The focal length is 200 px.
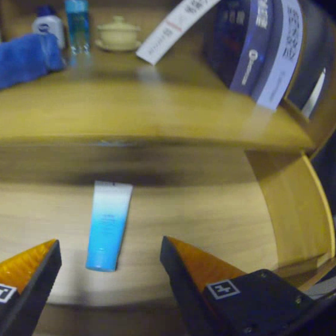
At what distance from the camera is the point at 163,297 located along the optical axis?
0.176 metres

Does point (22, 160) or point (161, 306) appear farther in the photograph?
point (22, 160)

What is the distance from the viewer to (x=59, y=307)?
0.132m

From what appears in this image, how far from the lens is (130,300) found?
6.48 inches

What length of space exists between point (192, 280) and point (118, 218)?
5.19 inches

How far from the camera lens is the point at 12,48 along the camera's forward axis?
0.133 meters

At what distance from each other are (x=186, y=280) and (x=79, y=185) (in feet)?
0.625

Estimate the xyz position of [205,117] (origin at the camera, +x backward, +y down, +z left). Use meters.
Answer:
(-0.193, -0.057, -0.041)

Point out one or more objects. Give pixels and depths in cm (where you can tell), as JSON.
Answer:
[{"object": "cream lidded cup", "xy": [117, 33], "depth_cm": 25.5}, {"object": "white box", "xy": [186, 18]}, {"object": "countertop", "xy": [108, 114], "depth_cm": 16.2}, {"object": "clear blue bottle", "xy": [78, 23]}]

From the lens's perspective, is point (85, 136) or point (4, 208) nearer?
point (85, 136)

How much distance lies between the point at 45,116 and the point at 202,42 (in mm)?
425

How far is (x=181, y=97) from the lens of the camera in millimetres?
212

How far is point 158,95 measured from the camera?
0.668ft

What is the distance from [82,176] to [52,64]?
17.8cm

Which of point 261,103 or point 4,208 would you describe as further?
point 261,103

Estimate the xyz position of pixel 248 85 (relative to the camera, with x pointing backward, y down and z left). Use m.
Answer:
(-0.244, -0.131, -0.126)

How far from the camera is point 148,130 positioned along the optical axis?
0.159 meters

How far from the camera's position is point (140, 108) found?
0.586ft
